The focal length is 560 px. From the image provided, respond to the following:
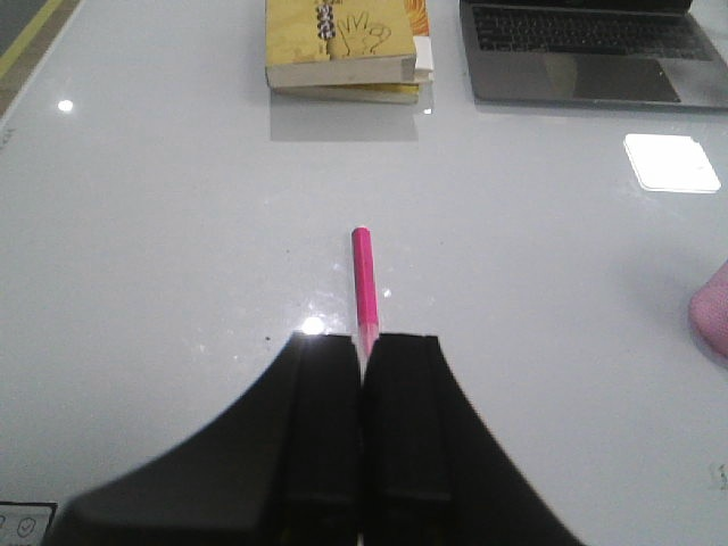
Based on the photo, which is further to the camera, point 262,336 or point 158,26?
point 158,26

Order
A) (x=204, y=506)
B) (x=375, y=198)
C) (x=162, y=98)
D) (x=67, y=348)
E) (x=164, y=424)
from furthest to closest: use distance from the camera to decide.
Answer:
(x=162, y=98), (x=375, y=198), (x=67, y=348), (x=164, y=424), (x=204, y=506)

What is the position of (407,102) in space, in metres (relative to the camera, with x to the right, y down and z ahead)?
(0.046, -0.154, 0.595)

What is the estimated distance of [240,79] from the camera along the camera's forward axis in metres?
0.613

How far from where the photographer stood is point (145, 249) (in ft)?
1.503

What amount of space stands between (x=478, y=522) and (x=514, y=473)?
0.012 m

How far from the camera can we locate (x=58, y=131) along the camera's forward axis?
545mm

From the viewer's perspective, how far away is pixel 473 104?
0.599m

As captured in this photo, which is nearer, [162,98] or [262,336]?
[262,336]

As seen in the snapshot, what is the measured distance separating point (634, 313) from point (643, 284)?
0.032m

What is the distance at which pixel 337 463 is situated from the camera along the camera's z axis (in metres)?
0.078

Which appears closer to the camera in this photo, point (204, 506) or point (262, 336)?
point (204, 506)

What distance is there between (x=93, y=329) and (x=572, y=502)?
1.134 feet

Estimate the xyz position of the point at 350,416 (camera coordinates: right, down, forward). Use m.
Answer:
(-0.002, 0.027, 0.088)

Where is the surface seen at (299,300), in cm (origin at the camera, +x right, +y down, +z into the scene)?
(-5.1, 4.1, 43.2)

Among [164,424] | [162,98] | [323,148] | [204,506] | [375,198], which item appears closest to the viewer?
[204,506]

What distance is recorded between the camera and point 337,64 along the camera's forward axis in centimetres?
53.4

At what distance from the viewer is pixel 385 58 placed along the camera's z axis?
53.4cm

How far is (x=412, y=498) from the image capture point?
72mm

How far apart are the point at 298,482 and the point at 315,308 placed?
13.97 inches

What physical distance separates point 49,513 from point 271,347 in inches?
6.40

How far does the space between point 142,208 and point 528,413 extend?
35.4 centimetres

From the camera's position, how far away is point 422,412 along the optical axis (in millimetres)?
89
